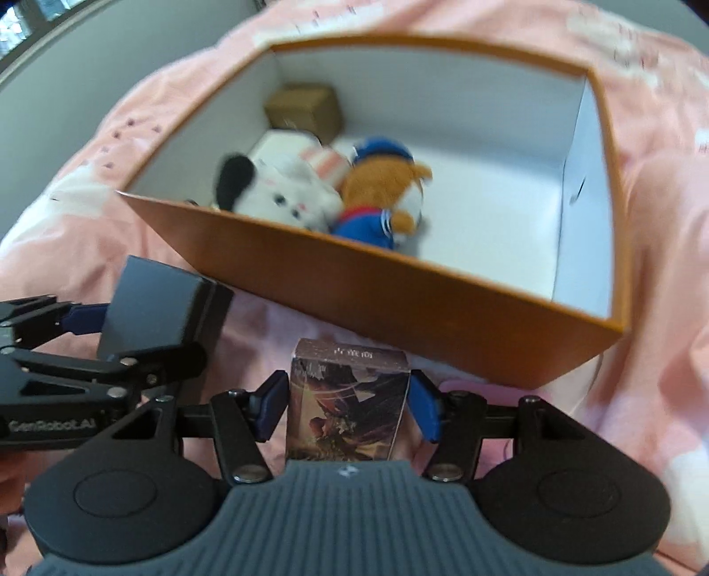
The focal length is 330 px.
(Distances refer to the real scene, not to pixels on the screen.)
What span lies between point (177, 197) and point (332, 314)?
0.159 meters

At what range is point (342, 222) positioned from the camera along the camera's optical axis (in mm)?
213

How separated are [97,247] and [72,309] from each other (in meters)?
0.112

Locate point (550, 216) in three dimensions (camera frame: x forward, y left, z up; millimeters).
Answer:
(234, -164, 69)

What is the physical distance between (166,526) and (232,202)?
0.657 ft

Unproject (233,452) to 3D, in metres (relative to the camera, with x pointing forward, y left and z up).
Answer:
(0.063, 0.026, -0.033)

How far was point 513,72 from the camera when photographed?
0.646 ft

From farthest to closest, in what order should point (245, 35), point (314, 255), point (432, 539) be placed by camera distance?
point (245, 35) > point (314, 255) > point (432, 539)

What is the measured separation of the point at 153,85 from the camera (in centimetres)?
37.5

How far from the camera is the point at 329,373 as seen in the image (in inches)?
4.91

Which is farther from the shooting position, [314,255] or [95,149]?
[95,149]

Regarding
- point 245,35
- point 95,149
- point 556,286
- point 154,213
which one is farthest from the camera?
point 245,35

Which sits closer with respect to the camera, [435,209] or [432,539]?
[432,539]

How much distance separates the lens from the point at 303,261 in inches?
5.90

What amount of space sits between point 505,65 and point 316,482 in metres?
0.292

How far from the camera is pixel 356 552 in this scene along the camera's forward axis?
0.039 metres

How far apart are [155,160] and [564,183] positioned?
1.110 feet

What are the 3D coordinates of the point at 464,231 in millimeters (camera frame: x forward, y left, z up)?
(247, -88, 54)

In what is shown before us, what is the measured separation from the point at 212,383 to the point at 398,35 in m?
0.310

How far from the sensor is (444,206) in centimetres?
26.0

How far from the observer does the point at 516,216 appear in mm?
242

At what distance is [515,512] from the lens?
0.044m

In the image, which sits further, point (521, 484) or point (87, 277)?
point (87, 277)
